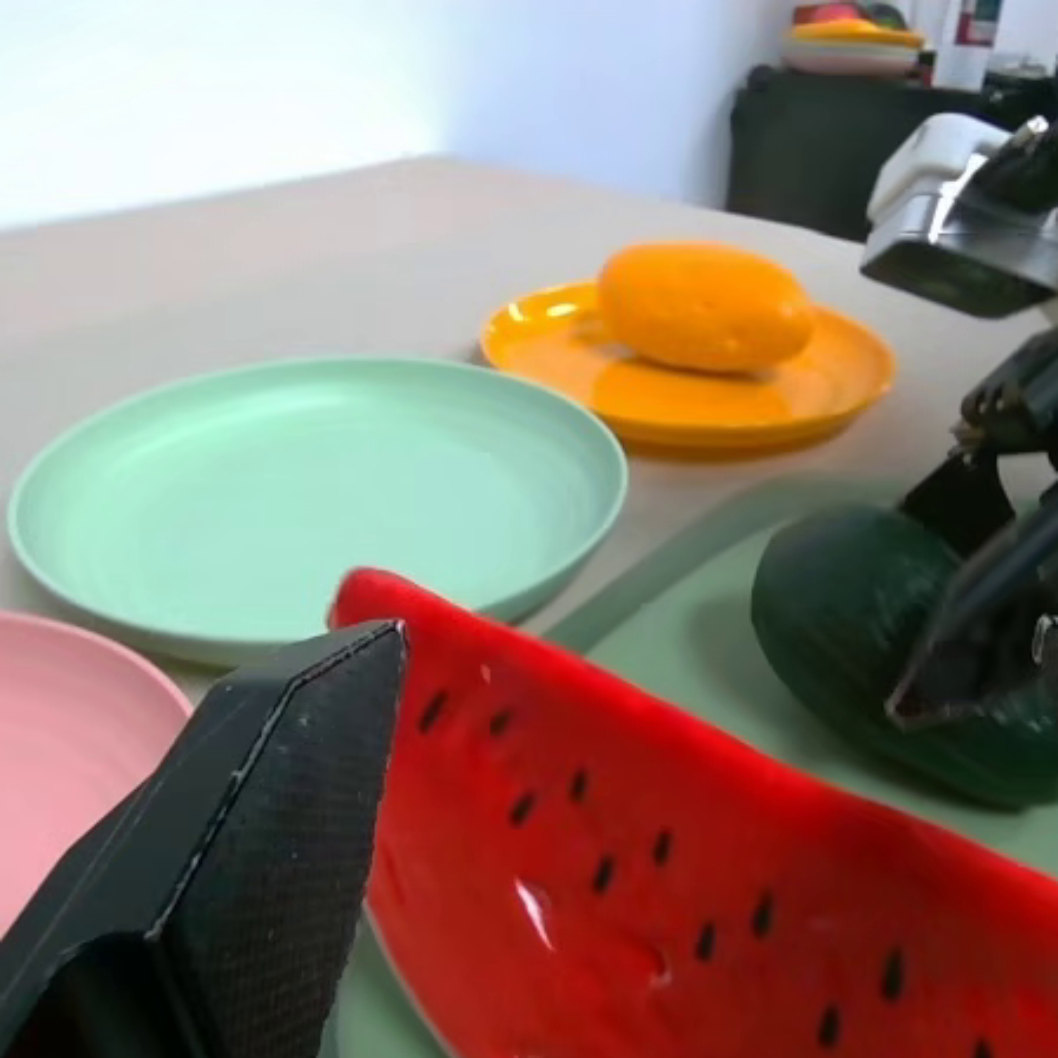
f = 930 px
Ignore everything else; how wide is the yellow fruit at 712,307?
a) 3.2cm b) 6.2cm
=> b
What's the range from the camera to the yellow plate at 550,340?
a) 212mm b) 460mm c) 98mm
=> b
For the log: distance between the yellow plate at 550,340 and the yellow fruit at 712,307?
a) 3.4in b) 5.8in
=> a
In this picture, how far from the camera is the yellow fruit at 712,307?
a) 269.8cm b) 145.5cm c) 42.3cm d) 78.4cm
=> c
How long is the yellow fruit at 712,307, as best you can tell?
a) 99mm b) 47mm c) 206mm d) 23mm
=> a
